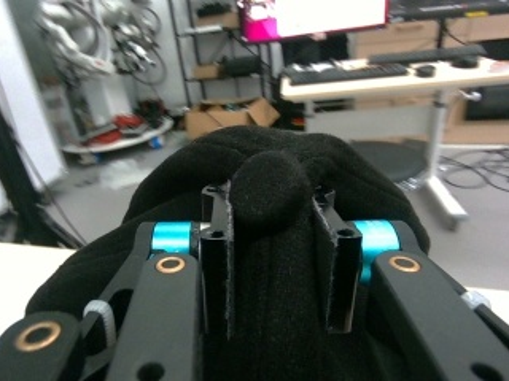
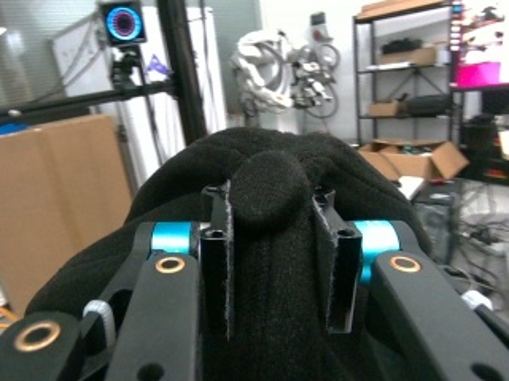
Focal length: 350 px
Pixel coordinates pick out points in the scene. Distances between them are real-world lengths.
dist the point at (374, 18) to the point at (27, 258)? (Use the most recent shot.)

2.952 m.

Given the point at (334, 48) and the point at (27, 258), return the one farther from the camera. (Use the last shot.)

The point at (334, 48).

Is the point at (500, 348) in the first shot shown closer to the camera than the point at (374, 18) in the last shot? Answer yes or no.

Yes.

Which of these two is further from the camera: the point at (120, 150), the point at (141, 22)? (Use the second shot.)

The point at (120, 150).

